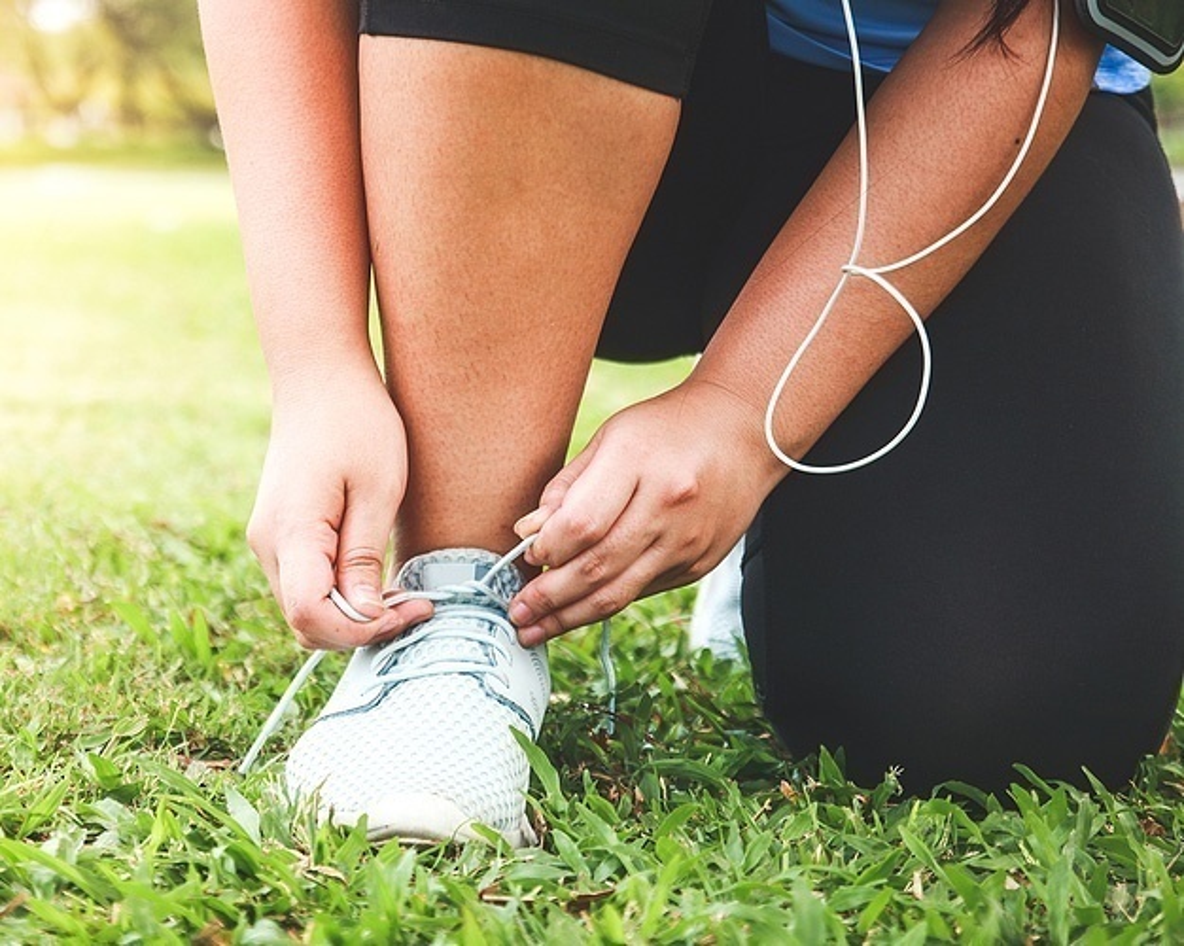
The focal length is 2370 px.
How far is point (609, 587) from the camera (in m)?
0.99
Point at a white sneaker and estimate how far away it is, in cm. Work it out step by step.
Location: (432, 716)
Edges: (371, 837), (507, 564)
Size in the image = sqrt((507 - 371)**2 + (837 - 564)**2) = 305 px
Real size ~ 12.5 cm
Depth = focal length * real size / size in the image = 2370 * 12.5 / 305 = 97.1 cm
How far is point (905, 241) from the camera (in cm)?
103.4
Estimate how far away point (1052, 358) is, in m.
1.10
